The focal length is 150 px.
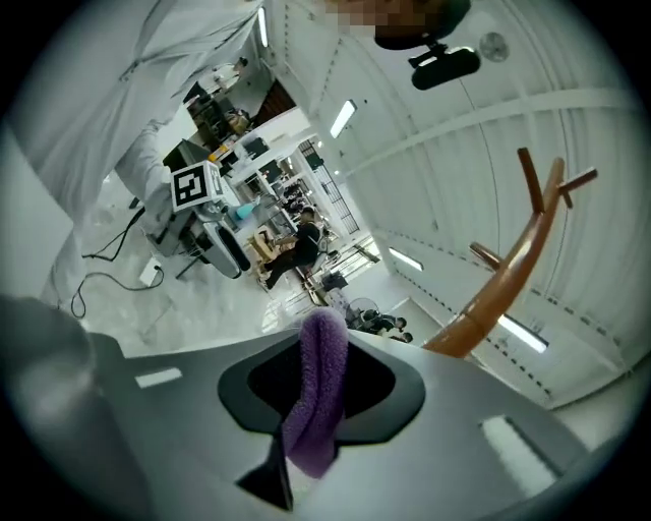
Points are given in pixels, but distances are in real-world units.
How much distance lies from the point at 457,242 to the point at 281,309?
9.941 ft

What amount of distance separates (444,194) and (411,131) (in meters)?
0.93

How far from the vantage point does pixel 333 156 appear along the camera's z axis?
3522mm

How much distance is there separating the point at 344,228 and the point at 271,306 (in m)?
3.84

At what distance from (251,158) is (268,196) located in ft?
3.67

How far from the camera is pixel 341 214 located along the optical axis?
526.3 cm

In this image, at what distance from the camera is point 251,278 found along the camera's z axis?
2251mm

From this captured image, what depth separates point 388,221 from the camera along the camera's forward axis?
12.188 ft

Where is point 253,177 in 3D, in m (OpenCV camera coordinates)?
(-1.900, -2.013, 3.531)

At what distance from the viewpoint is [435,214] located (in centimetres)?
204.4

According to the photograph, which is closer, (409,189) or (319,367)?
(319,367)

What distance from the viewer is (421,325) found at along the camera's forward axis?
3.44 metres

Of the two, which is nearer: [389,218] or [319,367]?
[319,367]

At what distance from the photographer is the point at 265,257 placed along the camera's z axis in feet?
6.48

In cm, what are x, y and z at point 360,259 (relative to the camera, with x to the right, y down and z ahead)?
(113.5, 16.9, 509.9)

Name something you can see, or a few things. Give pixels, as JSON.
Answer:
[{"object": "pole", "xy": [509, 274]}, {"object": "cloth", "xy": [316, 406]}]

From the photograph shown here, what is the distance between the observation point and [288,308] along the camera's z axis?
272.9 centimetres

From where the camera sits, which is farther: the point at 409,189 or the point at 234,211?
the point at 409,189
